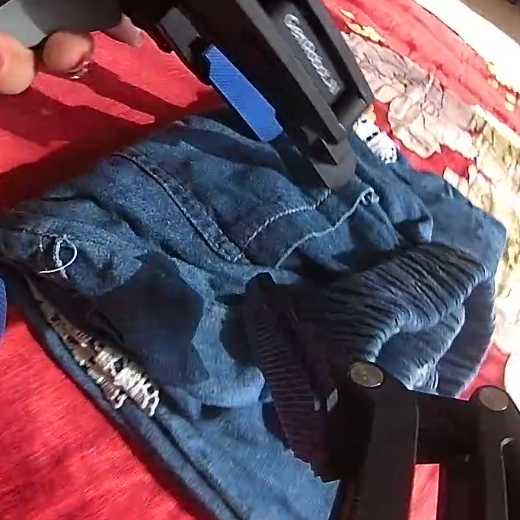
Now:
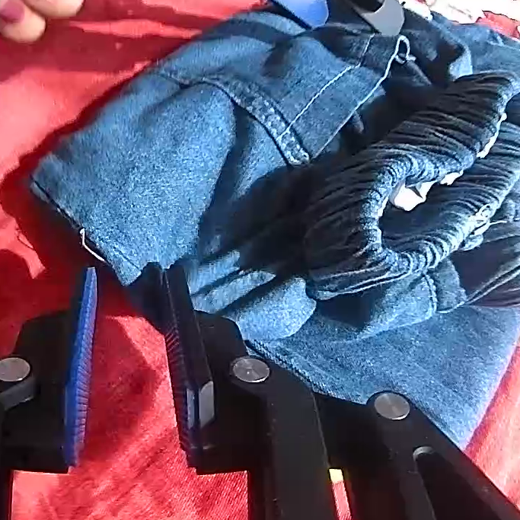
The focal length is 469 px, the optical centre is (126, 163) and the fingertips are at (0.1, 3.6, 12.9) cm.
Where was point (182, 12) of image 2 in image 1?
[140, 89]
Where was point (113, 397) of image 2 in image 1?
[35, 464]
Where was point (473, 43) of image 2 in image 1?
[427, 193]
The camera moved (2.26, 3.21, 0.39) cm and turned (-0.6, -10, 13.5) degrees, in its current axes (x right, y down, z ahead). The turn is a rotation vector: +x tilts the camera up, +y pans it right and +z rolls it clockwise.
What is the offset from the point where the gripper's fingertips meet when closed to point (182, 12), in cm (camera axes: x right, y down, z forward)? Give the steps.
Same point in image 1: (140, 89)
Lens distortion: too large to triangulate
Depth ≈ 26.3 cm
Right of the camera ≈ 3.3 cm
Down from the camera ≈ -8.9 cm
Offset = (right, down, depth) - fingertips = (3.3, -8.9, 26.3) - (0.1, 3.6, 12.9) = (3.2, -12.5, 13.4) cm
Would closing now pinch that exact spot? no
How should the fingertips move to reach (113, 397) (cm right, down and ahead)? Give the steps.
Same point in image 1: (35, 464)
Lens distortion: large, but it mostly cancels out here
Without the rotation = (35, 464) rotated by (0.6, 10, -13.5) degrees = (188, 459)
Shift in x = 188 - 113 = 75 px
Pixels from centre = 188 - 126 = 62 px
Depth = (focal length * move right - pixels from centre * move ahead) / shift = (469 * 2.26 - 62 * 0.39) / 75 = (1059.94 - 24.18) / 75 = 1035.76 / 75 = 13.8 cm
Right of the camera ≈ -0.4 cm
Down from the camera ≈ 7.5 cm
Offset = (right, down, depth) - fingertips = (-0.4, 7.5, 13.8) - (0.1, 3.6, 12.9) = (-0.5, 3.9, 0.9) cm
Would closing now pinch that exact spot? no
